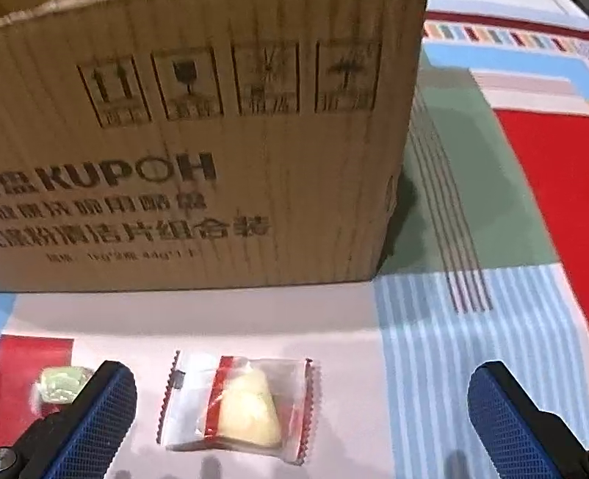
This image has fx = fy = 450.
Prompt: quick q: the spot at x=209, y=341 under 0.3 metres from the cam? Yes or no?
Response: Yes

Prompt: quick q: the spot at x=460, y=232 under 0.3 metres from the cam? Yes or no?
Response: Yes

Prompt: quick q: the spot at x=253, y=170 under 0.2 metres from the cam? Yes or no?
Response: Yes

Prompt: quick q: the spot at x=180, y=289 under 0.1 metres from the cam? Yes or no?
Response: No

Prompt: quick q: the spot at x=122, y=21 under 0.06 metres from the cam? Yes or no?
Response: No

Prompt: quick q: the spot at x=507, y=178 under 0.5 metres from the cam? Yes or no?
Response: Yes

